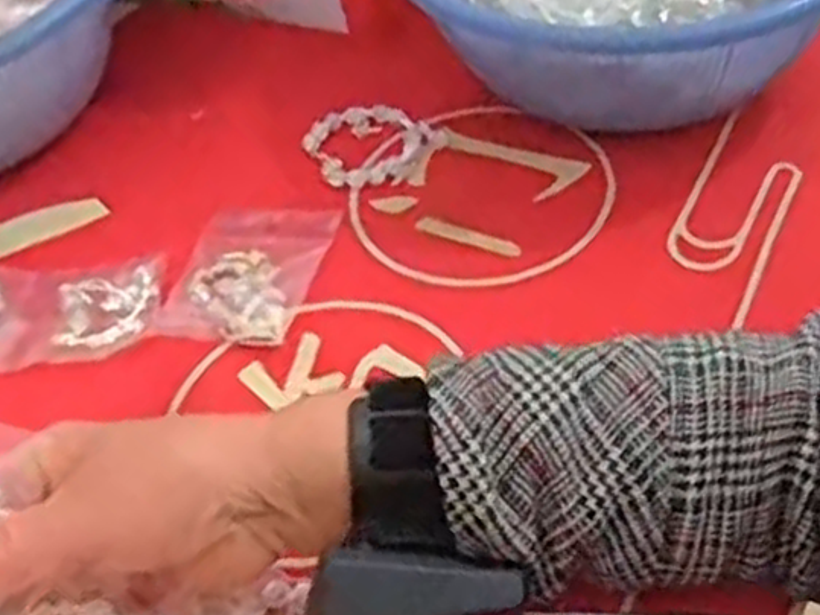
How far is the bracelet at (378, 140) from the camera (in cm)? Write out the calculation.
Endpoints: (304, 152), (443, 134)
True size ≈ 7.9 cm
Size in the image = √((443 - 304)² + (152 - 134)²) = 140 px
Focal length ≈ 1010 px
Depth = focal length × true size / size in the image = 1010 × 7.9 / 140 = 57.0 cm
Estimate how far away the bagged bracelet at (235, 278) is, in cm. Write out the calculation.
Endpoints: (154, 331), (339, 216)
True size ≈ 11.0 cm
Size in the image = √((339 - 154)² + (331 - 216)²) = 218 px
Depth = focal length × true size / size in the image = 1010 × 11.0 / 218 = 51.0 cm
